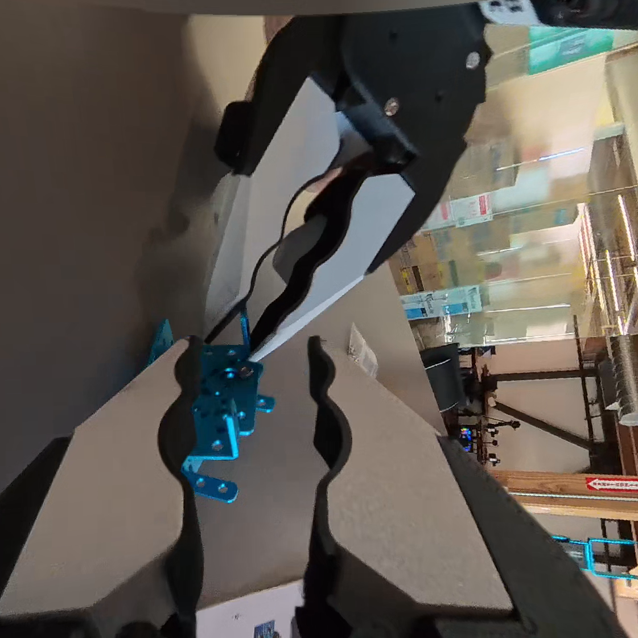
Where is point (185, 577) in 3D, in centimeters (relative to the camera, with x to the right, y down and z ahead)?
(-2.2, 4.2, 6.7)

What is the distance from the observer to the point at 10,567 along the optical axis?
0.058 m

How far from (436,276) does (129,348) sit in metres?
3.939

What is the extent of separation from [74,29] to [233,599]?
0.244 m

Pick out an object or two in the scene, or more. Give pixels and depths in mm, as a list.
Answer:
- blue bracket assembly (226,403): 166 mm

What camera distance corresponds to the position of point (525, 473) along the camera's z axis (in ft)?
12.761

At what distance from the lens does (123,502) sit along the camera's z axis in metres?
0.072

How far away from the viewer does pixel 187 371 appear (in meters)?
0.117

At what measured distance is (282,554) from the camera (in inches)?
10.13

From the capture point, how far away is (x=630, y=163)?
3.786m

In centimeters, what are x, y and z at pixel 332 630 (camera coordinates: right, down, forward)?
(0.7, 18.0, 24.2)

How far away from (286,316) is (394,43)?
10.6 centimetres

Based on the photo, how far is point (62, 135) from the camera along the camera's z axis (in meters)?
0.152

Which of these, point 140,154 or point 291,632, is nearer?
point 140,154

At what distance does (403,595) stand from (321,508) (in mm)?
19

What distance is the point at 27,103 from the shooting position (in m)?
0.141
